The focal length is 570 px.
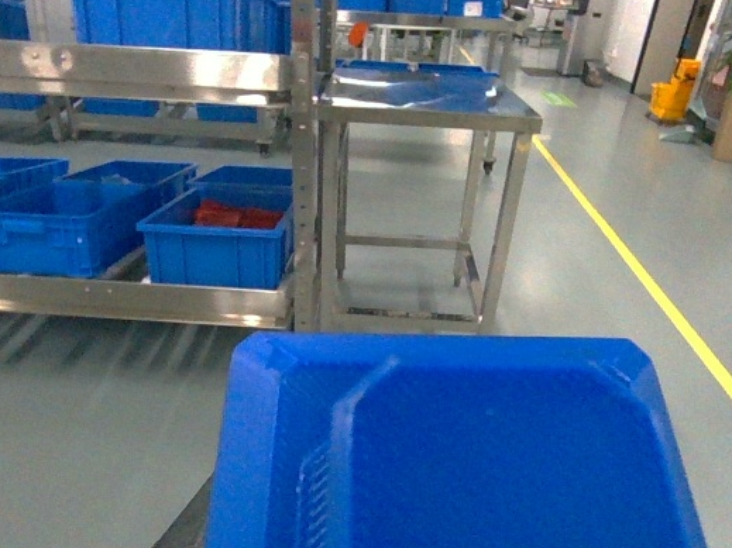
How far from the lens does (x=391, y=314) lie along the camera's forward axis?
1733mm

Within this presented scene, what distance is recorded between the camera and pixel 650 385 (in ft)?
0.23

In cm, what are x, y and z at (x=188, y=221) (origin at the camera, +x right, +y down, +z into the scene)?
(-54.1, -15.7, 174.3)

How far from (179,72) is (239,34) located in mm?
145

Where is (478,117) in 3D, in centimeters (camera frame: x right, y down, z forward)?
(27.6, -38.3, 143.0)

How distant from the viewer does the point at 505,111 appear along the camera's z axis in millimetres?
1479

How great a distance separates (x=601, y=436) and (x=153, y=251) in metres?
1.49

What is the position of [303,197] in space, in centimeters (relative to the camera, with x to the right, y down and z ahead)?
(-15.8, -19.2, 146.4)

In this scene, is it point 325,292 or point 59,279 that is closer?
point 59,279

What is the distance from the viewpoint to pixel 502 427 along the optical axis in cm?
6.4

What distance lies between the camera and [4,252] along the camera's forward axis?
4.843 feet

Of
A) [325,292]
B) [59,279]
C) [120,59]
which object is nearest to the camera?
[120,59]

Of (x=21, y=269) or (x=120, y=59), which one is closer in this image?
(x=120, y=59)

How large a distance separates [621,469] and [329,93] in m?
1.60

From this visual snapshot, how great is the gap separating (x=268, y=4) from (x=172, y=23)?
351mm

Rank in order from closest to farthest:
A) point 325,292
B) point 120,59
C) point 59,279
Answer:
point 120,59 → point 59,279 → point 325,292

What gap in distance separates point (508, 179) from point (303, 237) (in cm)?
55.9

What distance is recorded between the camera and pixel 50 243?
1.47 metres

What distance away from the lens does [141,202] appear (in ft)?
5.76

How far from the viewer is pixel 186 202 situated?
1.75m

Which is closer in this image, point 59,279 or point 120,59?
point 120,59

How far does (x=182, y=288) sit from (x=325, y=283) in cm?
41.2

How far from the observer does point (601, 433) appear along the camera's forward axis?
0.06 m
